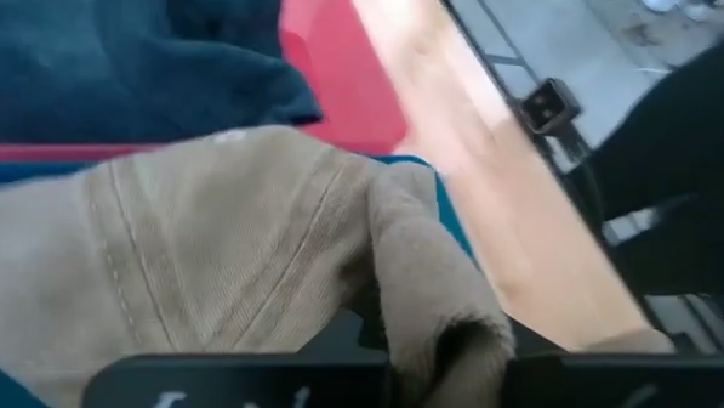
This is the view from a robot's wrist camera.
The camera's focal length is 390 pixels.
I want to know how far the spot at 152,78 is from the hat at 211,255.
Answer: 0.130 m.
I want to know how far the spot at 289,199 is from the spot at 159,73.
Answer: 0.129 m.
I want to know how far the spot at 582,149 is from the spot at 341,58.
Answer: 0.263 m.
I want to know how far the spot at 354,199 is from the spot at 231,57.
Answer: 0.132 m.
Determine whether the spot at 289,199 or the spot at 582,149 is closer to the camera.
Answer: The spot at 289,199.
